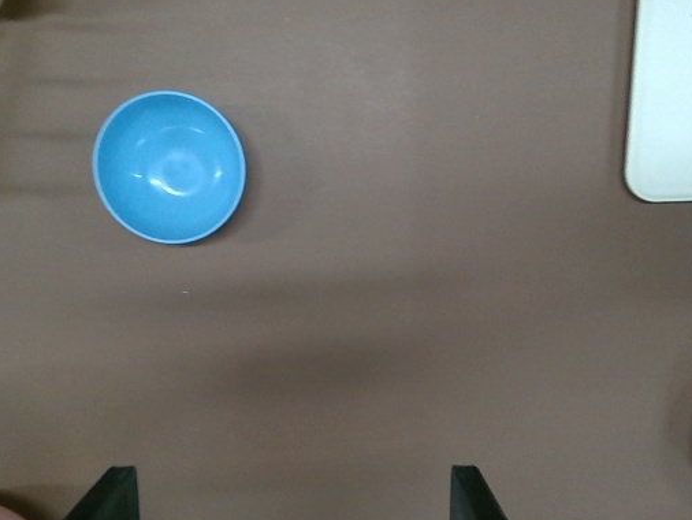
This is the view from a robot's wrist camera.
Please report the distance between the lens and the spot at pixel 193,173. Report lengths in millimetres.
About 521 millimeters from the camera.
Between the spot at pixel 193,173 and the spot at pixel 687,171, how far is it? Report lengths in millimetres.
~510 millimeters
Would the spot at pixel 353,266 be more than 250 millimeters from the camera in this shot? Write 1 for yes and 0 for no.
1
